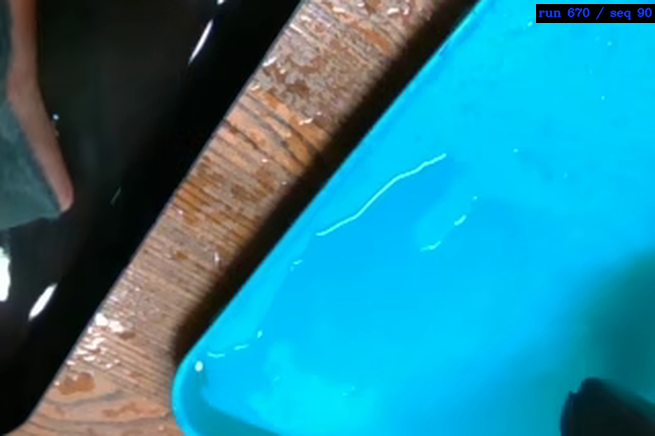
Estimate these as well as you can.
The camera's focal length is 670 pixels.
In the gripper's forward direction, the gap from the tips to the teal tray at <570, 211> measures 21 cm.
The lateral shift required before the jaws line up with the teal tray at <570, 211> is 16 cm right.
